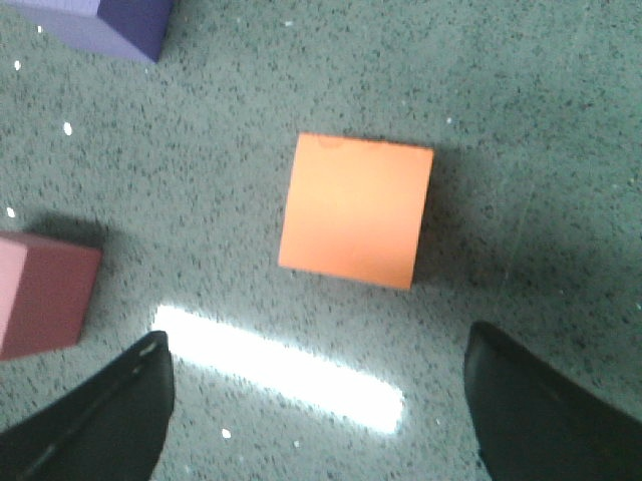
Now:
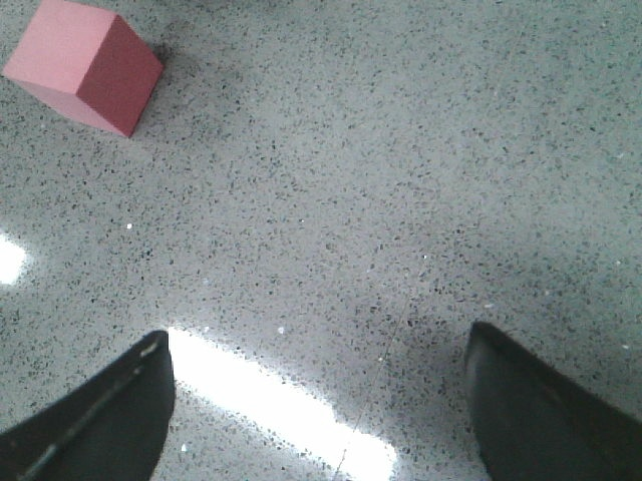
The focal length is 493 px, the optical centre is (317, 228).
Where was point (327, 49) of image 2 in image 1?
hidden
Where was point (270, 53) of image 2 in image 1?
[228, 229]
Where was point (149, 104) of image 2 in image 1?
[93, 304]
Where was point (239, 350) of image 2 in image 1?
out of view
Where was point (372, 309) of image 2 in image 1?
out of view
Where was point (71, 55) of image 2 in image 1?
out of view
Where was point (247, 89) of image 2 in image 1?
[208, 279]
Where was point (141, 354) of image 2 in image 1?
on the gripper
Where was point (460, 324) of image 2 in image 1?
out of view
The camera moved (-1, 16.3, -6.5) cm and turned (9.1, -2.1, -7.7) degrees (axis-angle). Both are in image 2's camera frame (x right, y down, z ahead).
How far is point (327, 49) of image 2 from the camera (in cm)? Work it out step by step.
Match in image 1: hidden, so can't triangulate
Depth by eye ≈ 34.1 cm
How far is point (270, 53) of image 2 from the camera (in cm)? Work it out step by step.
Match in image 1: (228, 229)
Lens distortion: small
Without the rotation = (228, 229) rotated by (-9.1, 2.1, 7.7) degrees = (241, 297)
Disparity in y = 297 − 53 = 244 px
Pixels from centre = 297 − 228 = 69 px
Depth = (focal length × move down − pixels from centre × move ahead) ÷ disparity = (493 × 16.3 − 69 × (-6.5)) ÷ 244 = (8035.9 − (-448.5)) ÷ 244 = 8484.4 ÷ 244 = 34.8 cm
